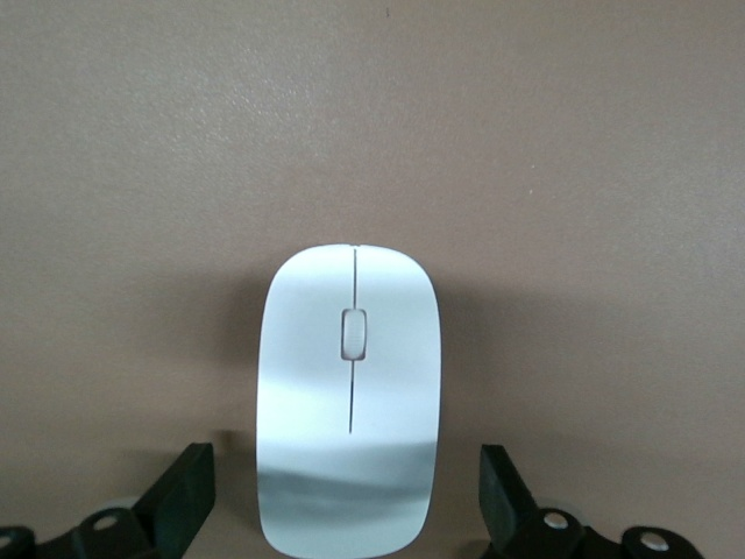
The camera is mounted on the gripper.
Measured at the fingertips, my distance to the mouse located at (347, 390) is 4 cm.
